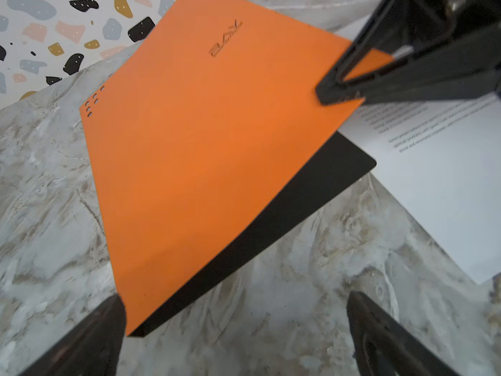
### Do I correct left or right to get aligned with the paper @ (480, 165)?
The answer is right.

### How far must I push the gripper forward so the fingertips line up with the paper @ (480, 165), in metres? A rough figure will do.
The paper @ (480, 165): 0.11 m.

